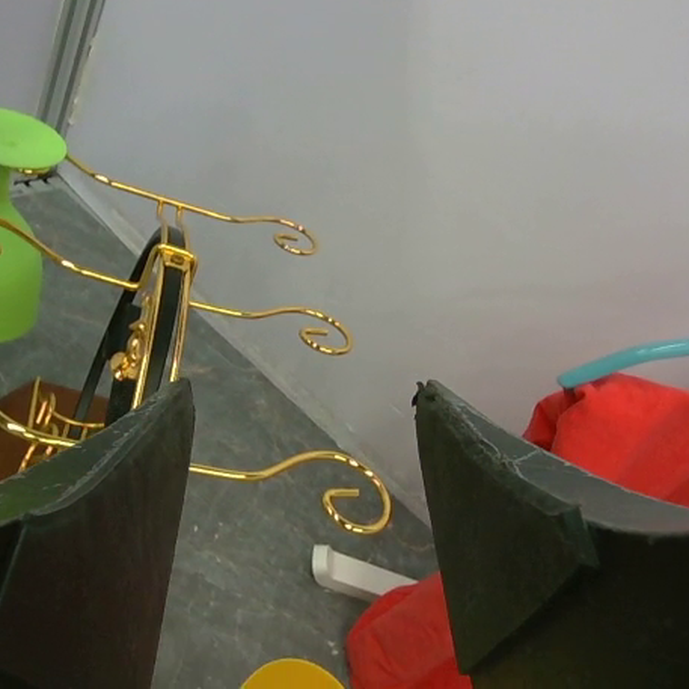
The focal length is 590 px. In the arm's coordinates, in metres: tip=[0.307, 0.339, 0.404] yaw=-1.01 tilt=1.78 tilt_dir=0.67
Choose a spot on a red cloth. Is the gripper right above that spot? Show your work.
Red cloth: pixel (688, 448)
Spot straight below the gripper: below the picture
Offset right in the picture ≈ 0.280 m
Offset up in the picture ≈ 0.124 m
Picture right, in the arm's axes = (cos(yaw), sin(yaw)) = (cos(-1.01), sin(-1.01)) = (0.532, -0.847)
Picture up, in the arm's axes = (-sin(yaw), cos(yaw)) = (0.847, 0.532)
Move = offset right × picture right + offset up × picture up = 0.280 × (0.532, -0.847) + 0.124 × (0.847, 0.532) = (0.254, -0.171) m
Goal = tip + move = (0.307, 0.339) + (0.254, -0.171) = (0.561, 0.168) m
Distance to move = √(0.254² + (-0.171)²) = 0.306 m
Lined up (within 0.02 m)? 0.306 ≥ 0.02, so no
